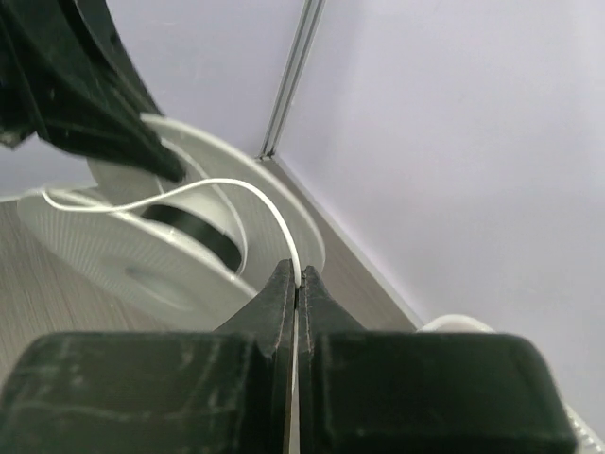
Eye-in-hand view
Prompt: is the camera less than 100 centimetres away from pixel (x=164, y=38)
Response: yes

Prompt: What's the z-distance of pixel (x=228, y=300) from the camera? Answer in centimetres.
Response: Depth: 21.5 centimetres.

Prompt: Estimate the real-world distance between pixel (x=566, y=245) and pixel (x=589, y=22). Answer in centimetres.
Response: The distance is about 29.4 centimetres.

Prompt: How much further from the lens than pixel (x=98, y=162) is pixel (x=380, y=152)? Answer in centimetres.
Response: Around 50.8 centimetres, I think.

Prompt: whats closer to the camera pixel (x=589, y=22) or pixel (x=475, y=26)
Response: Pixel (x=589, y=22) is closer.

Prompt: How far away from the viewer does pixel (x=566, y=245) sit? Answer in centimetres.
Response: Pixel (x=566, y=245) sits about 53.5 centimetres away.

